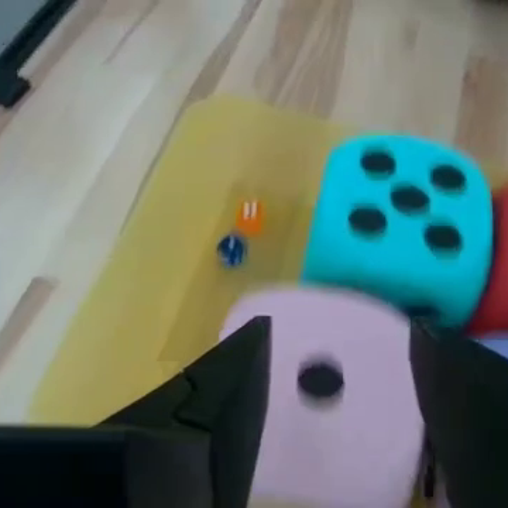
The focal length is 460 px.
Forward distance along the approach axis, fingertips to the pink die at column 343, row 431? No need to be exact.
30 mm

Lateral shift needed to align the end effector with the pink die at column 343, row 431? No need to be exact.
5 mm right

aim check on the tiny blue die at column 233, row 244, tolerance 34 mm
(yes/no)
No

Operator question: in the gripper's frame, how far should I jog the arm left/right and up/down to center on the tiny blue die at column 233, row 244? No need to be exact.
49 mm left, 31 mm down

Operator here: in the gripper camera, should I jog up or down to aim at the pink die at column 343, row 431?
Down

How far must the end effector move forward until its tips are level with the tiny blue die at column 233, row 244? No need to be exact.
154 mm

